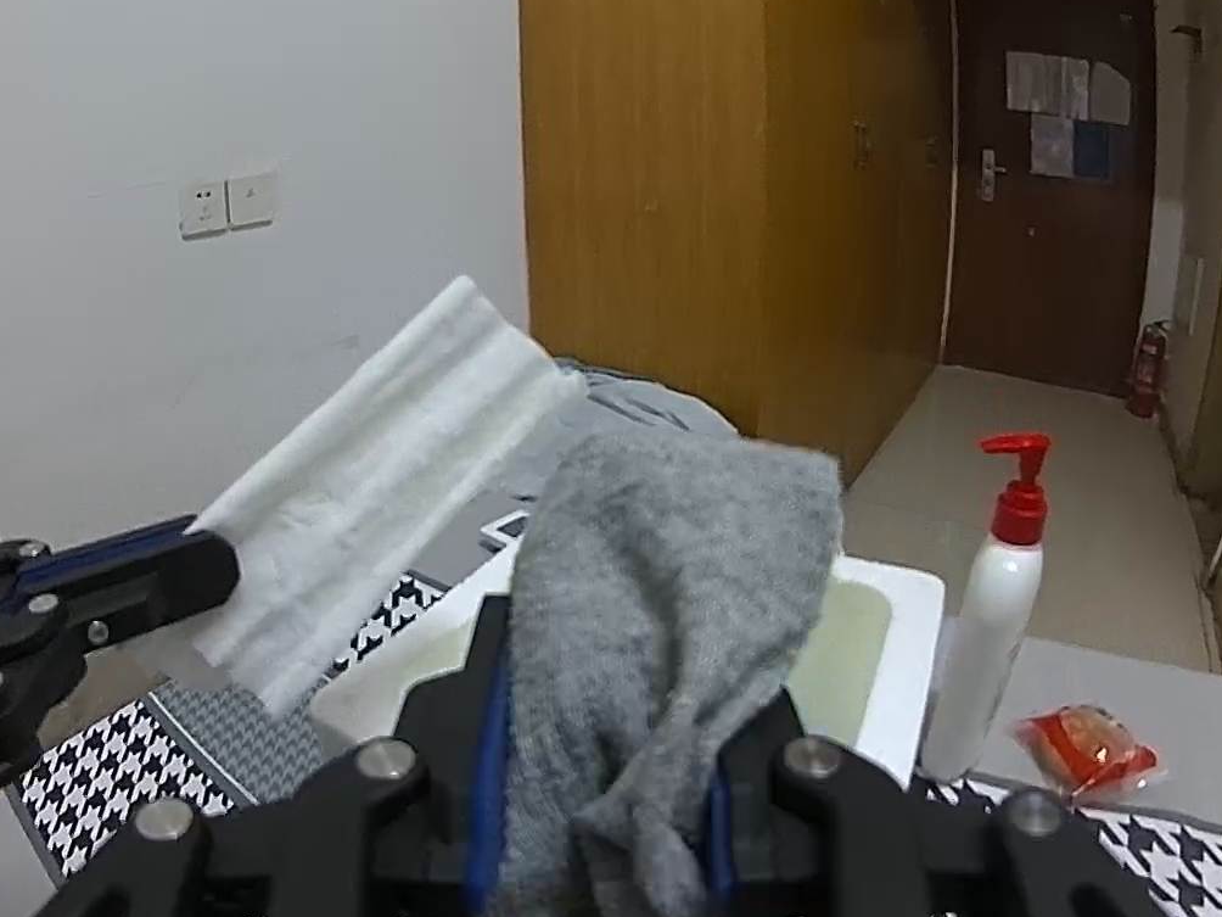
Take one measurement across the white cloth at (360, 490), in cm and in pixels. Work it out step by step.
Physical size ≈ 4.1 cm
Endpoints: (293, 430), (423, 547)
Apparent size = √((423 − 293)² + (547 − 430)²) = 175 px
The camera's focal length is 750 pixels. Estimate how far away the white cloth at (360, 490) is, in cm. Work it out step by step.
Distance = focal length × physical size ÷ apparent size = 750 × 4.1 ÷ 175 = 17.6 cm
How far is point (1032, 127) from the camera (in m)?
2.880
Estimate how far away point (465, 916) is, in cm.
6.5
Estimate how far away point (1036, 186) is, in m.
2.970
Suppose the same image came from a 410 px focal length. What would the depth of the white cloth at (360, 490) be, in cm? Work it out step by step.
Distance = focal length × physical size ÷ apparent size = 410 × 4.1 ÷ 175 = 9.6 cm
